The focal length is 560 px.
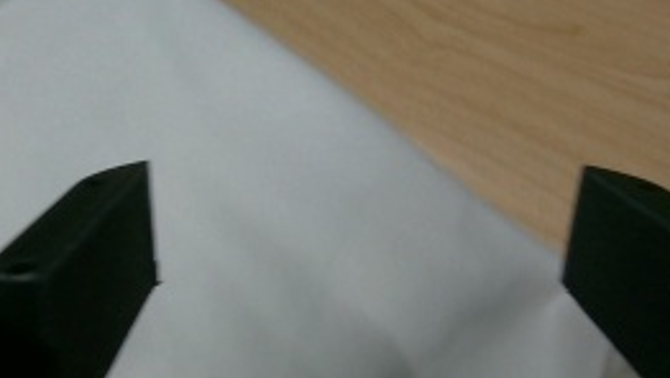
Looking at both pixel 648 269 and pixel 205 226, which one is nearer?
pixel 648 269

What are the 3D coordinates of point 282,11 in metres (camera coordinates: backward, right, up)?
(-0.264, -0.026, 0.086)

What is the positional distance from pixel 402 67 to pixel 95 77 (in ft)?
0.45

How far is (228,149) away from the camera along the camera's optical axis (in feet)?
0.69

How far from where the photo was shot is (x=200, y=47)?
242mm

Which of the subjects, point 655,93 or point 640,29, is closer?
point 655,93

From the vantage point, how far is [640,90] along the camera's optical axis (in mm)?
220

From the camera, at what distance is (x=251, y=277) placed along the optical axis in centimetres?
17.9

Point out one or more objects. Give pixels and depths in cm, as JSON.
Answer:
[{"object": "white fabric", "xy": [190, 223], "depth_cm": 19.3}]

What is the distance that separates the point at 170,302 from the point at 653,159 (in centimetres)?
17.3

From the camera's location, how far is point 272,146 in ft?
0.68

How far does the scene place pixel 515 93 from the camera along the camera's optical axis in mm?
223

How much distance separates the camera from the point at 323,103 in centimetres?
21.5

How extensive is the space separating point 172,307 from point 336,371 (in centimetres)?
5.6

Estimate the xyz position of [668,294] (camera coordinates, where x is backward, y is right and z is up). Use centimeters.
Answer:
(-7.7, 4.5, -1.4)

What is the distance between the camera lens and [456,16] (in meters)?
0.25
